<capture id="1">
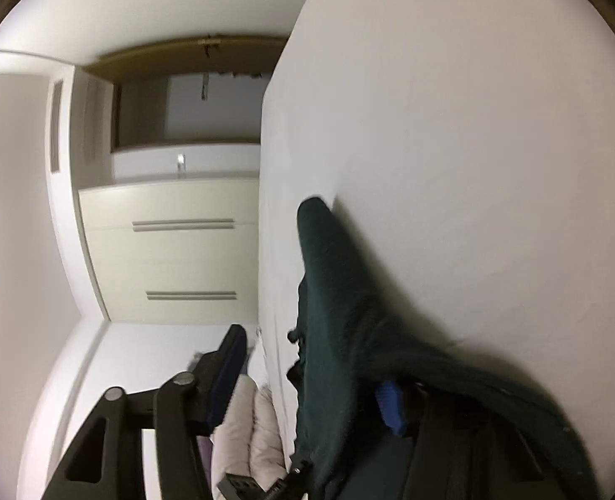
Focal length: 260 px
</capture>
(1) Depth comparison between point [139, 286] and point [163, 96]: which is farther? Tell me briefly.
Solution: Looks like point [163, 96].
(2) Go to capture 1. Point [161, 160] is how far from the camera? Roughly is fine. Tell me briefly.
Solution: Point [161, 160] sits about 2.4 m away.
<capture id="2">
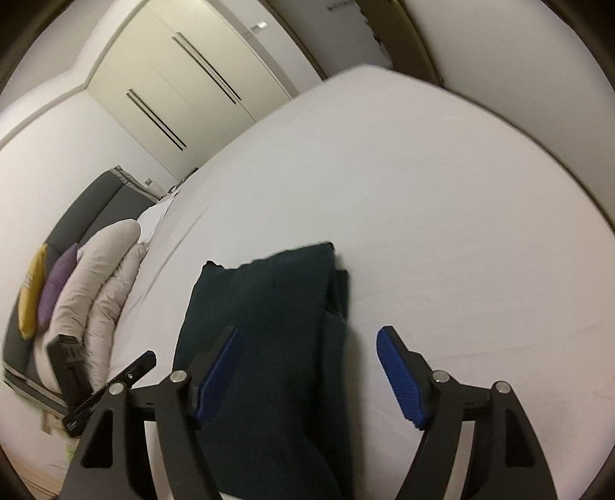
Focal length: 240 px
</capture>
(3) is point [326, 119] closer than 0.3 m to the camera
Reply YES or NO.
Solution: NO
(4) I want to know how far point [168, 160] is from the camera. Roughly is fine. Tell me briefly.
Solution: Depth: 2.1 m.
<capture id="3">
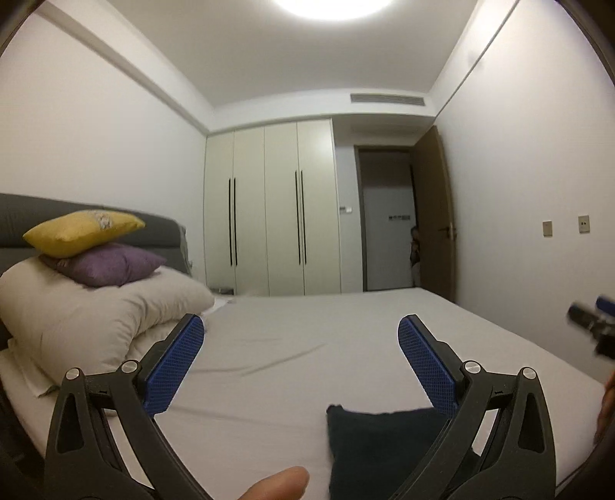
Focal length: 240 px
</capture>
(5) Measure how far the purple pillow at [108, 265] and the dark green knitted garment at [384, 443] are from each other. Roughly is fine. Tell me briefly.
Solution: ~0.9 m
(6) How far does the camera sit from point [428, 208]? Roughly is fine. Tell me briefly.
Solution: It's roughly 2.7 m from the lens.
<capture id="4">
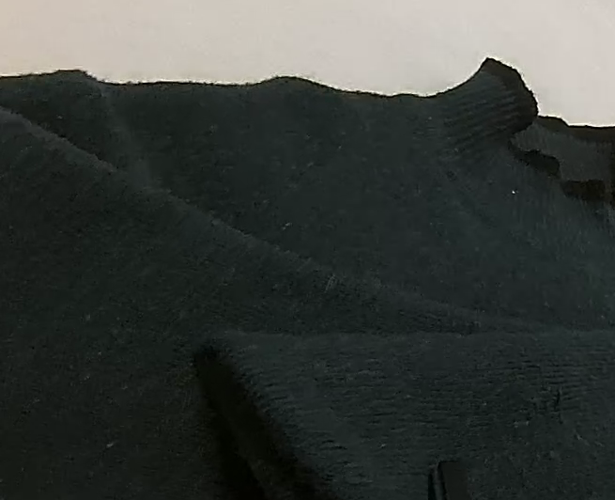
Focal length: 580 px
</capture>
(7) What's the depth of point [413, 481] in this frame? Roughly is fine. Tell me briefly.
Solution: 0.1 m, roughly.
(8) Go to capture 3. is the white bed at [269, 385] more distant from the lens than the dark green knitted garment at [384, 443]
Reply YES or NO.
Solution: YES
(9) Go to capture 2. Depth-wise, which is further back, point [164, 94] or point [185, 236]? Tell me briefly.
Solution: The more distant is point [164, 94].
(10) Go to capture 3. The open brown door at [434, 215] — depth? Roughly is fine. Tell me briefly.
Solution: About 2.5 m from the camera.
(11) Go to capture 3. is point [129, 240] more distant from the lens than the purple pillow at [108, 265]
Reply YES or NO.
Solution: YES
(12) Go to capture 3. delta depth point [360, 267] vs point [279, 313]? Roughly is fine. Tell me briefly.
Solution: I'd say 1.5 m.
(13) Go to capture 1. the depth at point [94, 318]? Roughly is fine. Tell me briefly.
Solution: Somewhere near 2.2 m.
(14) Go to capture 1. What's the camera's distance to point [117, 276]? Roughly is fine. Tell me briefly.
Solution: Around 2.2 m.
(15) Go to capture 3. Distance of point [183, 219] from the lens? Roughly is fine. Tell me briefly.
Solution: I'd estimate 2.2 m.
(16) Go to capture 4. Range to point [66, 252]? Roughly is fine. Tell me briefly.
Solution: The camera is 0.1 m from point [66, 252].
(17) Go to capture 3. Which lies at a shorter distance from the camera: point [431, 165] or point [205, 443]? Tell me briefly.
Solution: That would be point [205, 443].
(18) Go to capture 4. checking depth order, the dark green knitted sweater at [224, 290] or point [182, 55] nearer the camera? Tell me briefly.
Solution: The dark green knitted sweater at [224, 290] sits closer.
